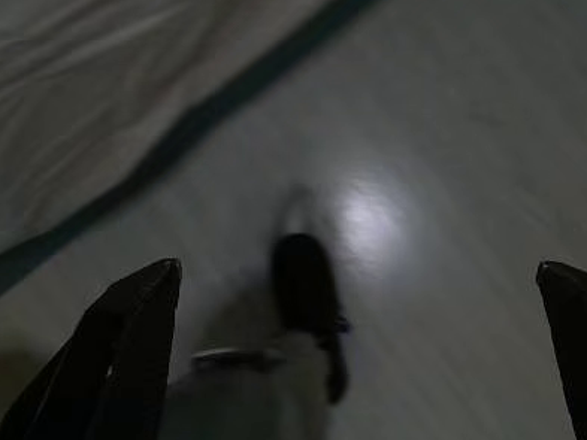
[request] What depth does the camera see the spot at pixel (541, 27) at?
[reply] ~664 mm
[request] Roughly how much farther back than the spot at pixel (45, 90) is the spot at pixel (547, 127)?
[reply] ~289 mm
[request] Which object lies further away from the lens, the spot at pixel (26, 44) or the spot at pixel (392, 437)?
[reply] the spot at pixel (392, 437)
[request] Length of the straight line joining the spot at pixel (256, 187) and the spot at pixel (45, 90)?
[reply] ~325 mm
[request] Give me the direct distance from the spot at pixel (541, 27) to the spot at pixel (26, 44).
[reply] ~555 mm
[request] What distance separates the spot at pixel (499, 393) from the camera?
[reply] ~646 mm
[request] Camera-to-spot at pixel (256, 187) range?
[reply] ~672 mm
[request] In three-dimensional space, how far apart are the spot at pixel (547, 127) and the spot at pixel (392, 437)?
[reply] ~381 mm
